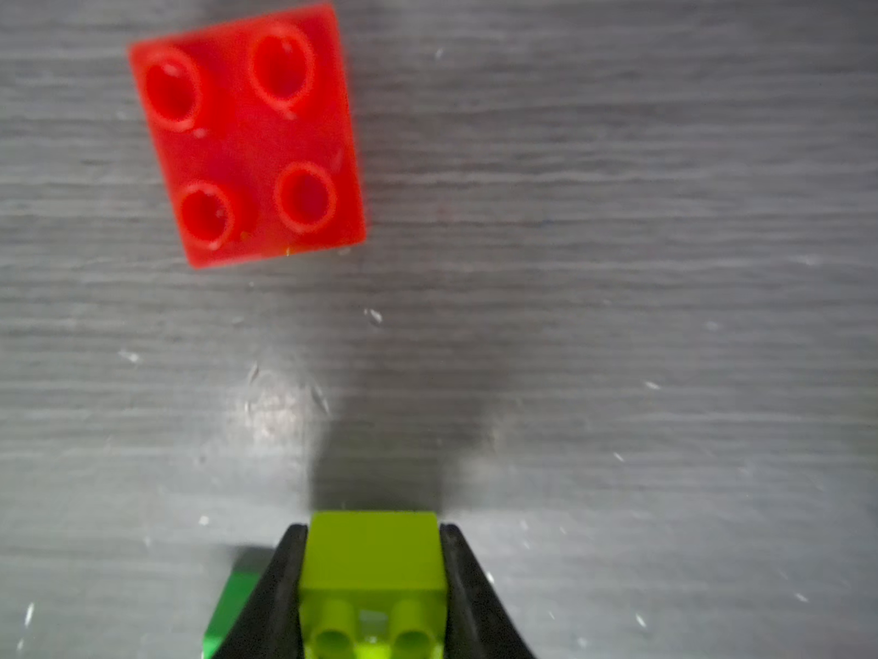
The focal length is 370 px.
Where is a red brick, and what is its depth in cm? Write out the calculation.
Pixel: (248, 133)
Edge pixels: (159, 159), (351, 121)
Size in pixels = sqrt((351 - 159)**2 + (159 - 121)**2) = 196 px
Real size ~ 3.2 cm
Depth = focal length * real size / size in pixels = 370 * 3.2 / 196 = 6.0 cm
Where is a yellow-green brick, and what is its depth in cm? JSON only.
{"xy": [373, 560], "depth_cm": 7.9}
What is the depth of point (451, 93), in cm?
7.2
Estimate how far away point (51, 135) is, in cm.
7.8
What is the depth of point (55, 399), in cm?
9.8
